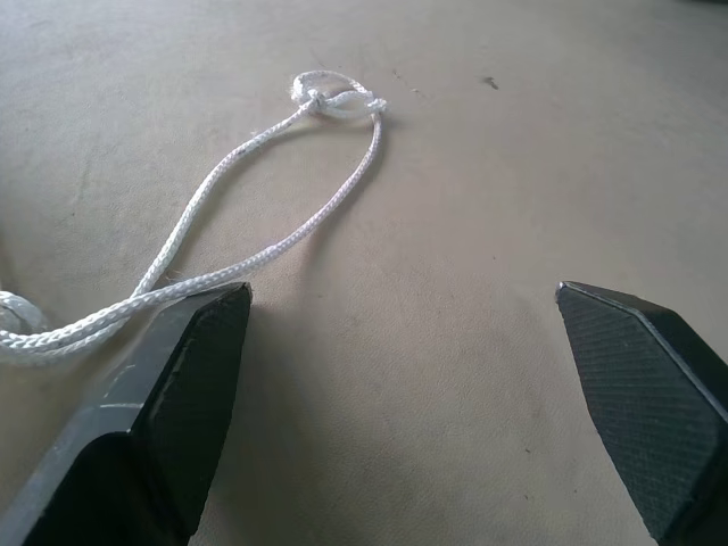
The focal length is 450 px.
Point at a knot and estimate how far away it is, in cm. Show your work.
Location: (307, 93)
Edge pixels: (294, 82), (383, 110)
Apparent span = √((383 - 294)² + (110 - 82)²) = 93 px
Real span ≈ 3.3 cm
Depth = focal length · real span / apparent span = 450 · 3.3 / 93 = 16.0 cm
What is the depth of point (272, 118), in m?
0.148
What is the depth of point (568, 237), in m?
0.136
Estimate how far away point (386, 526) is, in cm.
8.2
